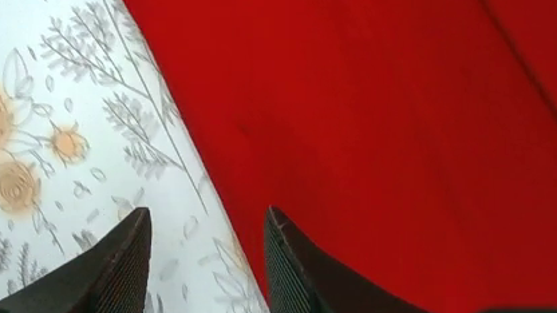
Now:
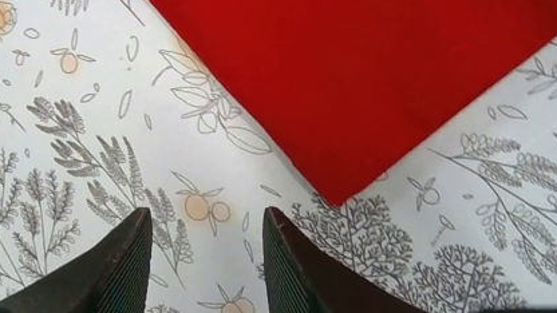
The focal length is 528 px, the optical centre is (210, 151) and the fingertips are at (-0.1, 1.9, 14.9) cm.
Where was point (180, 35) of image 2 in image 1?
[236, 235]
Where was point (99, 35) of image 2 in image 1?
[163, 204]
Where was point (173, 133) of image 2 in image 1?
[203, 308]
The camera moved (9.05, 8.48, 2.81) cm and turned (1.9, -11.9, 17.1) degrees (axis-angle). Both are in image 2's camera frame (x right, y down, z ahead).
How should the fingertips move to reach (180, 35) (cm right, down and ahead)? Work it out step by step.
Same point in image 1: (236, 235)
Lens distortion: small
Without the rotation = (236, 235) rotated by (-1.9, 11.9, -17.1) degrees = (375, 228)
Shift in x = 375 - 180 = 195 px
Pixels from centre = 375 - 210 = 165 px
Depth = (focal length * move right - pixels from centre * move ahead) / shift = (528 * 9.05 - 165 * 2.81) / 195 = (4778.4 - 463.65) / 195 = 4314.75 / 195 = 22.1 cm
Right of the camera = (x - centre x) * depth / focal length = (180 - 210) * 22.1 / 528 = -1.3 cm
Down from the camera = (y - centre y) * depth / focal length = (35 - 151) * 22.1 / 528 = -4.9 cm
From the fingertips = (right, down, depth) - fingertips = (-1.3, -4.9, 22.1) - (-0.1, 1.9, 14.9) = (-1.2, -6.8, 7.2) cm
Between the fingers? no
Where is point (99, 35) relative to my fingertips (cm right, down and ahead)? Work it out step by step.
Same point in image 1: (163, 204)
Lens distortion: small
Without the rotation = (163, 204) rotated by (-1.9, 11.9, -17.1) degrees = (292, 217)
Shift in x = 292 - 99 = 193 px
Pixels from centre = 292 - 210 = 82 px
Depth = (focal length * move right - pixels from centre * move ahead) / shift = (528 * 9.05 - 82 * 2.81) / 193 = (4778.4 - 230.42) / 193 = 4547.98 / 193 = 23.6 cm
Right of the camera = (x - centre x) * depth / focal length = (99 - 210) * 23.6 / 528 = -5.0 cm
Down from the camera = (y - centre y) * depth / focal length = (35 - 151) * 23.6 / 528 = -5.2 cm
From the fingertips = (right, down, depth) - fingertips = (-5.0, -5.2, 23.6) - (-0.1, 1.9, 14.9) = (-4.9, -7.1, 8.7) cm
Between the fingers? no
